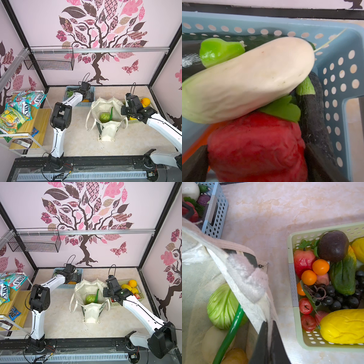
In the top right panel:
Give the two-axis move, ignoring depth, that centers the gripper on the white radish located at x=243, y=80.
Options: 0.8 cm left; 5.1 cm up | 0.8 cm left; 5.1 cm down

0.8 cm left; 5.1 cm up

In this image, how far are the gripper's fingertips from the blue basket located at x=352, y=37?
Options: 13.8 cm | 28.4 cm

13.8 cm

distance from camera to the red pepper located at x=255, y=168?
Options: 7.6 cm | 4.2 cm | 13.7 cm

7.6 cm

